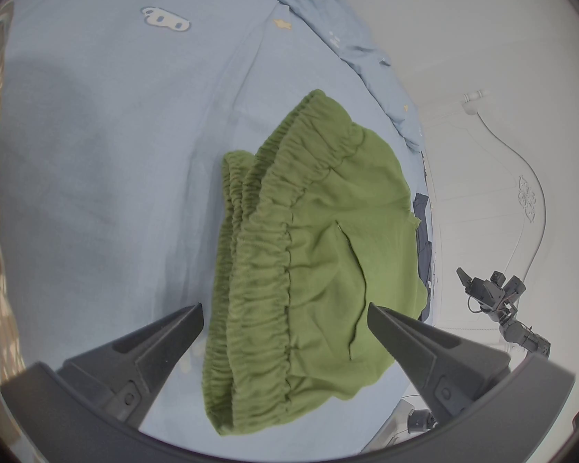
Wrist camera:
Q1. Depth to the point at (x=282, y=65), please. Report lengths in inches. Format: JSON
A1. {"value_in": 6.2}

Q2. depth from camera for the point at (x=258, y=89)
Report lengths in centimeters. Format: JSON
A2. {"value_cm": 13.2}

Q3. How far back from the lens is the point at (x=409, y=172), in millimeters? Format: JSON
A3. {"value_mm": 539}

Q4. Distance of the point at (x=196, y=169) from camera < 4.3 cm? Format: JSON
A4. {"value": false}

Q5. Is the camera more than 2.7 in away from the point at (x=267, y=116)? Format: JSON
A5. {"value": true}

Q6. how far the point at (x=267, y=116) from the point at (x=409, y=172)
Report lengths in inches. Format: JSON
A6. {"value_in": 23.9}

